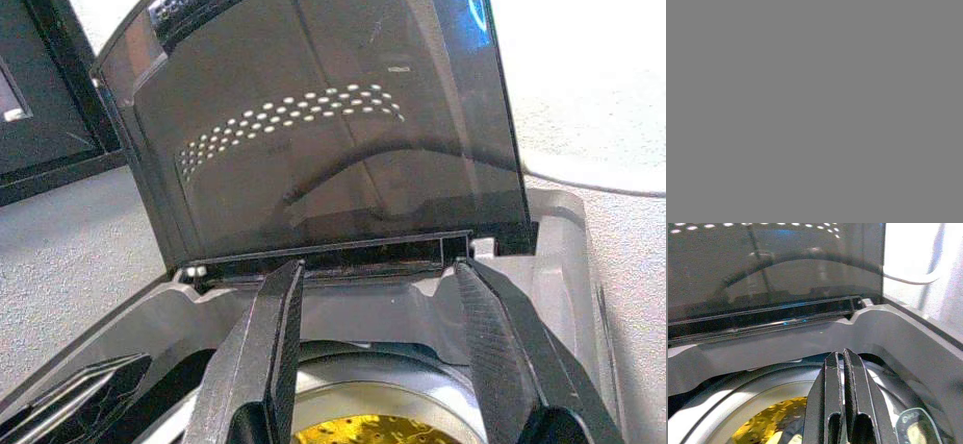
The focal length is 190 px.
Please tell me the depth of the spot at [888, 329] as seen from the camera. Round it. Say it as you would aloud.
twelve inches
Find the depth of the spot at [737, 346]. Round it. Say it as you would aloud.
twelve inches
Give me the range from the camera to the spot at [729, 315]. Round it. Say it as you would aloud.
twelve inches
